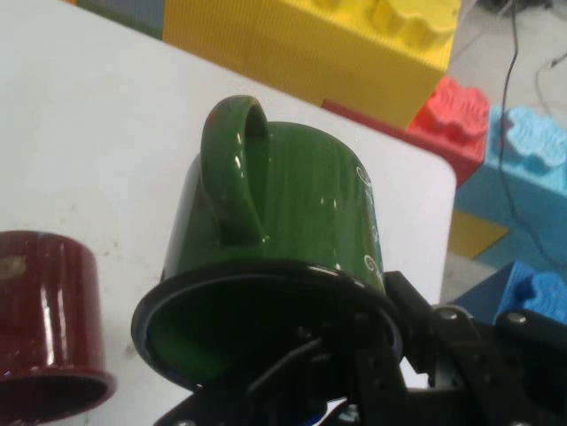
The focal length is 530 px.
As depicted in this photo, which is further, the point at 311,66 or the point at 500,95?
the point at 500,95

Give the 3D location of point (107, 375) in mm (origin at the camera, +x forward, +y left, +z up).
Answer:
(298, 97, -90)

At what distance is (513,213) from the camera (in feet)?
3.258

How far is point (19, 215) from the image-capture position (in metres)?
0.435

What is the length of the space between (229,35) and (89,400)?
0.667m

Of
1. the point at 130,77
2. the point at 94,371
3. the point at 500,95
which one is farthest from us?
the point at 500,95

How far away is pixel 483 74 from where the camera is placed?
1.588 metres

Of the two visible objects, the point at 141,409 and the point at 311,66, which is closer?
the point at 141,409

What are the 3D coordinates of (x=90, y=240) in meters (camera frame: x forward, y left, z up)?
(0.439, 0.158, -0.023)

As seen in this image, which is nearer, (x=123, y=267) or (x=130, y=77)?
(x=123, y=267)

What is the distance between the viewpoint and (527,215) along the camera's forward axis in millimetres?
986

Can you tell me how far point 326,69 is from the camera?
860 mm

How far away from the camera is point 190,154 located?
1.648ft

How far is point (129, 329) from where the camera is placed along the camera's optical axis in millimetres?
413

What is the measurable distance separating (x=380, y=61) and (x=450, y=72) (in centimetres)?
82.6

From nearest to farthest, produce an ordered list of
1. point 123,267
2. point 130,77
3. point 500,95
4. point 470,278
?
point 123,267 < point 130,77 < point 470,278 < point 500,95

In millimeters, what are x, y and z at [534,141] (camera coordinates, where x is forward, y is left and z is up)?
(921, -426, 121)

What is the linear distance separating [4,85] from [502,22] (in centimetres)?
165.2

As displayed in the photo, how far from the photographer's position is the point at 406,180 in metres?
0.550

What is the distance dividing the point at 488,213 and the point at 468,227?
6.4 centimetres

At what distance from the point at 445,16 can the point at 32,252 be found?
2.266 ft

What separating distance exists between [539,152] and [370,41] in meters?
0.355

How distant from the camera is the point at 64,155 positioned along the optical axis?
0.471 metres
